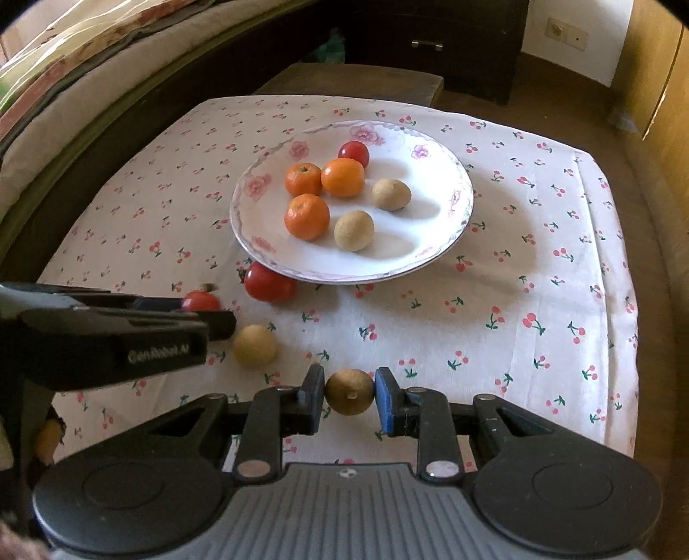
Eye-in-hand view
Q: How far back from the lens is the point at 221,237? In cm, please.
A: 25.5cm.
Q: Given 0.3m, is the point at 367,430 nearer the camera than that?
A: Yes.
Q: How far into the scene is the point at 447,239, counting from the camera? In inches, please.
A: 7.7in.
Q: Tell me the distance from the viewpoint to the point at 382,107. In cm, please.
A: 33.0cm.
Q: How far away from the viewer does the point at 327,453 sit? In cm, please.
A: 17.2cm.
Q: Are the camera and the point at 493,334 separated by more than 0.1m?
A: Yes.
